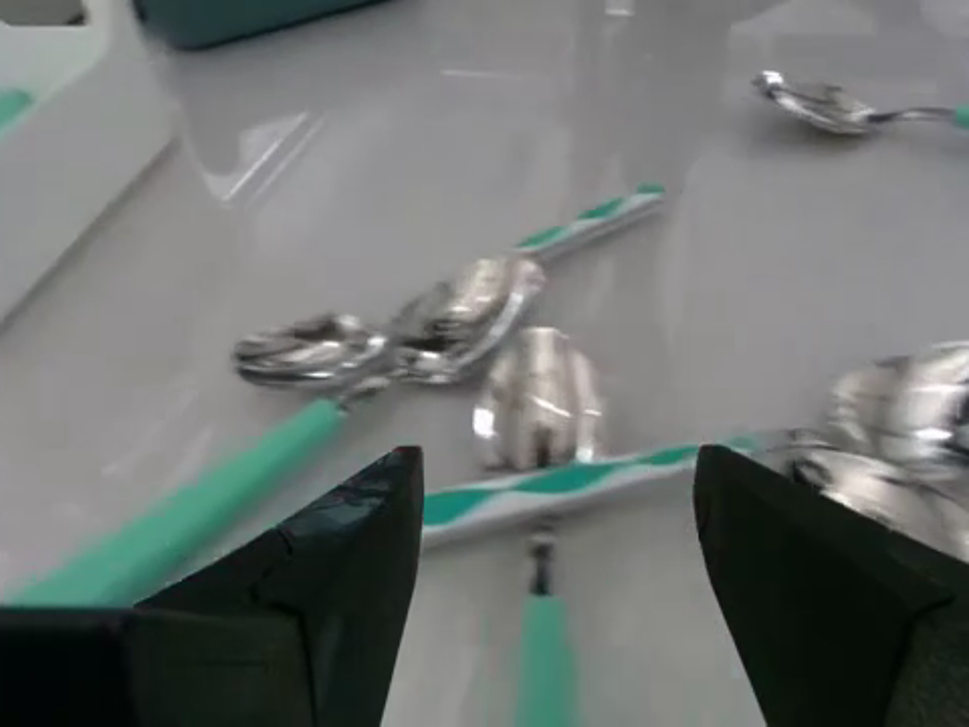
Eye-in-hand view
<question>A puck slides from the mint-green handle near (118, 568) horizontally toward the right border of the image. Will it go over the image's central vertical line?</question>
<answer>yes</answer>
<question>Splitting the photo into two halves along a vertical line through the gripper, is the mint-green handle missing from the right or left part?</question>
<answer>right</answer>
